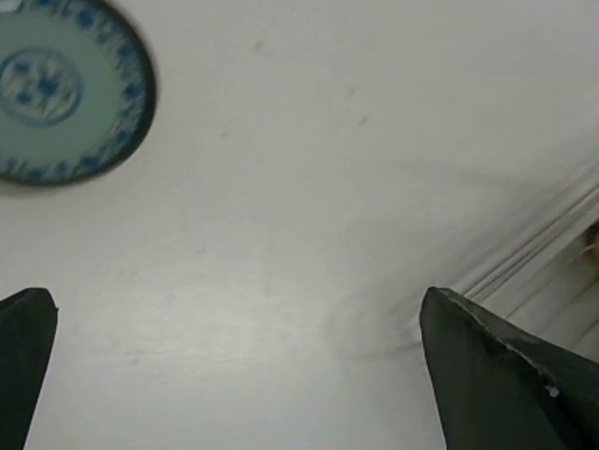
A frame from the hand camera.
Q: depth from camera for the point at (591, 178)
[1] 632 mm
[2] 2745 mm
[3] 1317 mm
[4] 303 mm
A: 1
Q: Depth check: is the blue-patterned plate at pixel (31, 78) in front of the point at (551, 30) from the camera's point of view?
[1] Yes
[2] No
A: 1
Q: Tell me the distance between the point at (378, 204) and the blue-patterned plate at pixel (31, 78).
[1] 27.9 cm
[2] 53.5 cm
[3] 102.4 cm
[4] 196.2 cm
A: 1
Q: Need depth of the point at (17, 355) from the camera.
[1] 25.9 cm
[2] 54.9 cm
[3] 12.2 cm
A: 3
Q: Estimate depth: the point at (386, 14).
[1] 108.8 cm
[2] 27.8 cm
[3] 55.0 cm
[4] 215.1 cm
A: 3
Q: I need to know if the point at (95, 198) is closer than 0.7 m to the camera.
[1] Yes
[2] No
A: 1
